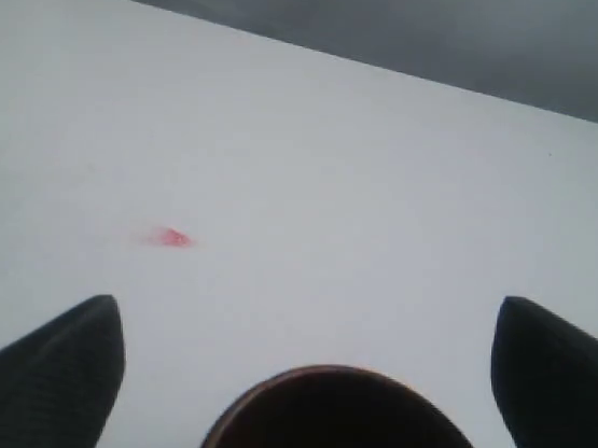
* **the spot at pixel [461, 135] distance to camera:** 17 inches
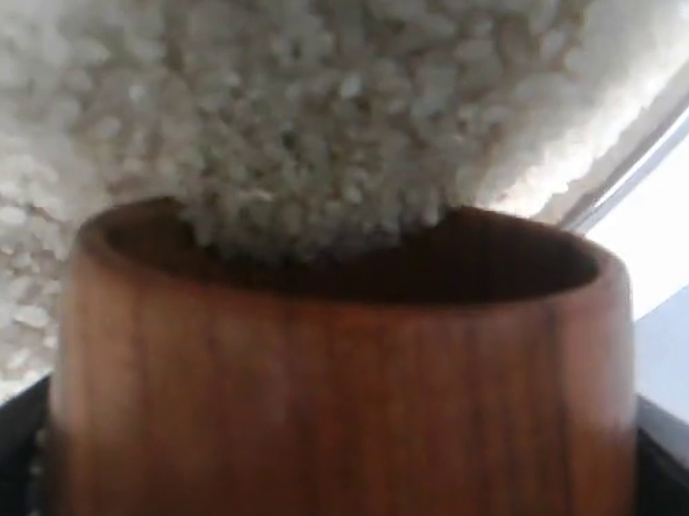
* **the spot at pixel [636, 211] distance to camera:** 11 inches
